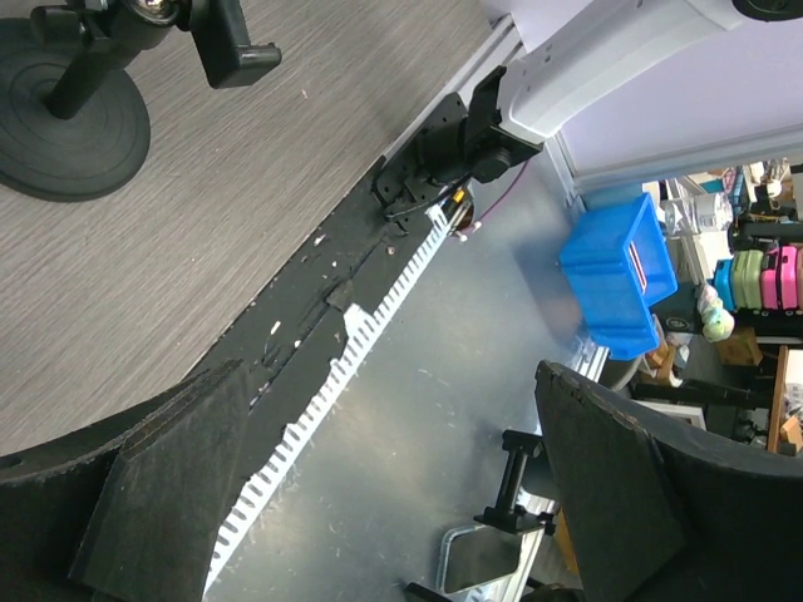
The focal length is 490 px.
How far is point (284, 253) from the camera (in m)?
0.440
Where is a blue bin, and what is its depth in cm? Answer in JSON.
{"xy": [615, 241], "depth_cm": 73.8}
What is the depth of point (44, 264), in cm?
31.4
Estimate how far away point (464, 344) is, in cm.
62.0
